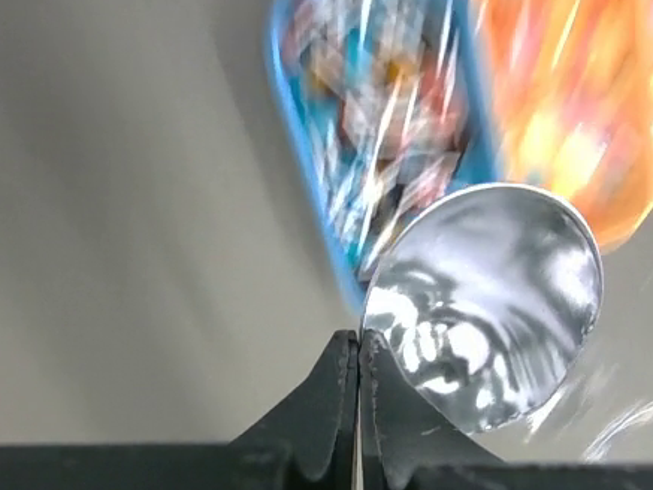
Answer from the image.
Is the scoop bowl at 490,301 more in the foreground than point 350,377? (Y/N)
N
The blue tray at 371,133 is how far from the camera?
Roughly 31 cm
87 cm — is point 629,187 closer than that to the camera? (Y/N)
Y
